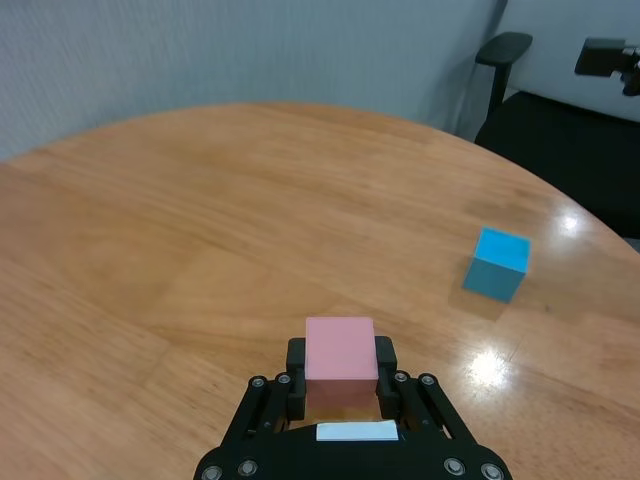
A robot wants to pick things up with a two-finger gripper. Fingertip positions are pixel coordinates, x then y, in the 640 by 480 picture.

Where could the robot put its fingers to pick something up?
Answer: [[451, 259], [534, 286]]

